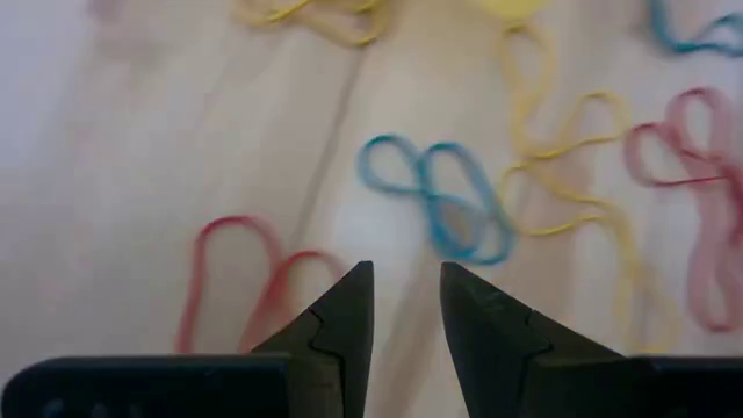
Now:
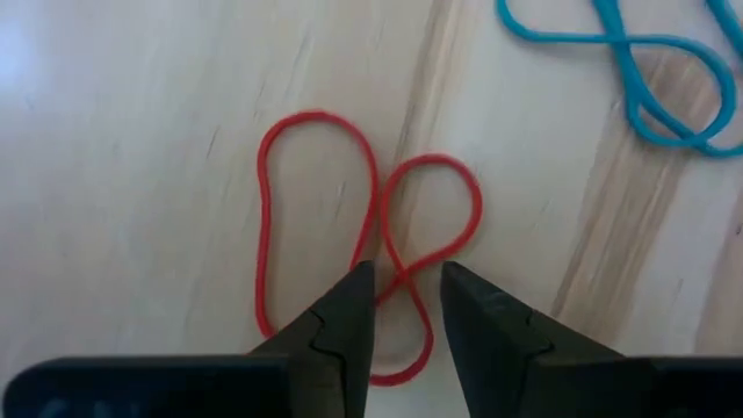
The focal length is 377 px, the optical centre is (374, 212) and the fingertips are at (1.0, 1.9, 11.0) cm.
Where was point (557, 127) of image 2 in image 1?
[393, 240]
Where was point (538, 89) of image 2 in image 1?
[382, 217]
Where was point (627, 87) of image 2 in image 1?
[434, 221]
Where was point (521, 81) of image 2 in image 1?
[373, 211]
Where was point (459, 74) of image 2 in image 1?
[335, 201]
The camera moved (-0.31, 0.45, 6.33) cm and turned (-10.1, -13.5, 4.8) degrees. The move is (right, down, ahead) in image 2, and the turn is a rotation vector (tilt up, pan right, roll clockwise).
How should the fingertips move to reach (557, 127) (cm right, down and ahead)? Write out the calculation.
Same point in image 1: (393, 240)
Lens distortion: small
Without the rotation = (393, 240) rotated by (10.1, 13.5, -4.8) degrees = (485, 167)
Shift in x = 485 - 557 = -72 px
Pixels from centre = 485 - 374 = 111 px
Depth = (focal length × move right - pixels from centre × move ahead) / shift = (377 × (-0.31) - 111 × 6.33) / (-72) = (-116.87 - 702.63) / (-72) = -819.5 / (-72) = 11.4 cm
Right of the camera = (x - centre x) × depth / focal length = (557 - 374) × 11.4 / 377 = 5.5 cm
Down from the camera = (y - centre y) × depth / focal length = (127 - 212) × 11.4 / 377 = -2.6 cm
Offset = (right, down, depth) - fingertips = (5.5, -2.6, 11.4) - (1.0, 1.9, 11.0) = (4.5, -4.5, 0.4) cm
Between the fingers? no
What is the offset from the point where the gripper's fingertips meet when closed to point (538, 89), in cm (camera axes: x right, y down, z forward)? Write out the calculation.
Same point in image 1: (382, 217)
Lens distortion: small
Without the rotation = (382, 217) rotated by (10.1, 13.5, -4.8) degrees = (471, 144)
Shift in x = 471 - 538 = -67 px
Pixels from centre = 471 - 374 = 97 px
Depth = (focal length × move right - pixels from centre × move ahead) / shift = (377 × (-0.31) - 97 × 6.33) / (-67) = (-116.87 - 614.01) / (-67) = -730.88 / (-67) = 10.9 cm
Right of the camera = (x - centre x) × depth / focal length = (538 - 374) × 10.9 / 377 = 4.7 cm
Down from the camera = (y - centre y) × depth / focal length = (89 - 212) × 10.9 / 377 = -3.6 cm
Offset = (right, down, depth) - fingertips = (4.7, -3.6, 10.9) - (1.0, 1.9, 11.0) = (3.7, -5.5, -0.1) cm
Between the fingers? no
